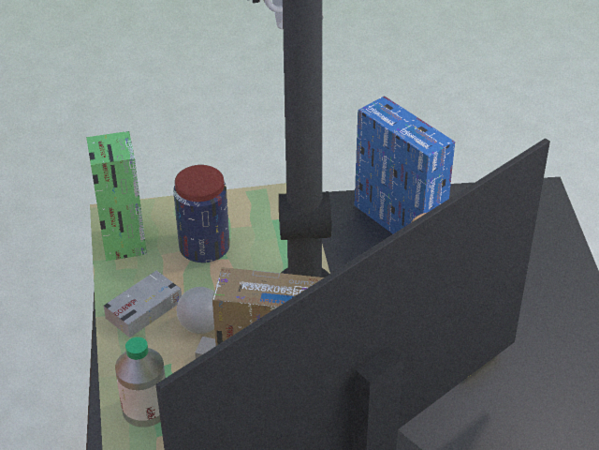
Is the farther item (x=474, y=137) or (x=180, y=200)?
(x=474, y=137)

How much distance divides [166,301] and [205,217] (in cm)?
14.4

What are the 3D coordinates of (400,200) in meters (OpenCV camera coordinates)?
(0.163, -0.040, 1.886)

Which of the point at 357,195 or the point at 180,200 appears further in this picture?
the point at 357,195

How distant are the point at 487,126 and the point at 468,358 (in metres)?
2.246

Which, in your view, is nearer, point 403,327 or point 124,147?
point 403,327

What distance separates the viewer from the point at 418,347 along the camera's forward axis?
4.731ft

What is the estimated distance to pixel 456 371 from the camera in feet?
5.100

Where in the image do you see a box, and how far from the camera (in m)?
(117, 195), 1.814 m

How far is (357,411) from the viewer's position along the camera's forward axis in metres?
1.399

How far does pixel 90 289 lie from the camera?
3.181 m

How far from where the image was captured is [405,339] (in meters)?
1.408

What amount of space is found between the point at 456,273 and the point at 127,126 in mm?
2461

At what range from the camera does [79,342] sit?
3036mm

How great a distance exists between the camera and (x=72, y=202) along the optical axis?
3.448 m

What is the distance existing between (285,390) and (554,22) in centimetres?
317.4

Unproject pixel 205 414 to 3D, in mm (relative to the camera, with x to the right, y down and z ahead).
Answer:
(-96, 194, 1192)

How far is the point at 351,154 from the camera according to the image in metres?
3.615
